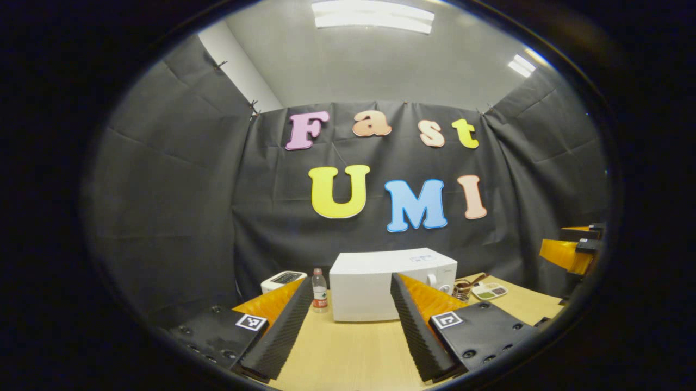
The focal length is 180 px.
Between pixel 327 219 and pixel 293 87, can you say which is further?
pixel 293 87

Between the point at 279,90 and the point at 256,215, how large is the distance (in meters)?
2.411

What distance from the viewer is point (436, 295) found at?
0.298 feet

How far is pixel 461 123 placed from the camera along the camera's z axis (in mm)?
1090

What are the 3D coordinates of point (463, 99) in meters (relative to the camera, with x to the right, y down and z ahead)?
(1.700, -1.667, 1.747)

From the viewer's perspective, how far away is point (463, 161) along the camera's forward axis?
0.996m

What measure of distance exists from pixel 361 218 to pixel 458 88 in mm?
2469

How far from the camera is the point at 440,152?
1.019 m

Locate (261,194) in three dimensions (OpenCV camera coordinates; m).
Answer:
(-0.505, -0.025, 0.927)

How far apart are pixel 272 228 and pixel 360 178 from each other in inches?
23.07

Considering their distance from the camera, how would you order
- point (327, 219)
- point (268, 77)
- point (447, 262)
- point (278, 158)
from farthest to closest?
point (268, 77), point (278, 158), point (327, 219), point (447, 262)

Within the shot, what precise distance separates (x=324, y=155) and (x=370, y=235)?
60.2cm

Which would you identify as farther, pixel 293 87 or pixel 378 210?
pixel 293 87

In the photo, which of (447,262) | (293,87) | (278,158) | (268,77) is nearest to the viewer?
(447,262)

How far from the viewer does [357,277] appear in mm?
496

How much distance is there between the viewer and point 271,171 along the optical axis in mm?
990

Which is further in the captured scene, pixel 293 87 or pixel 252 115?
pixel 293 87

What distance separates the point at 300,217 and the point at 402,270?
61.7 centimetres

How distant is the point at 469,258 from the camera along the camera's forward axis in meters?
0.806

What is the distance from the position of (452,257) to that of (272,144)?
139.9cm

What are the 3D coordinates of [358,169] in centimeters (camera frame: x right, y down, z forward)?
(5.5, -18.7, 97.9)

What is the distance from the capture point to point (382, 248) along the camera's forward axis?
2.856 feet

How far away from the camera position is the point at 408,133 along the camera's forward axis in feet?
3.497
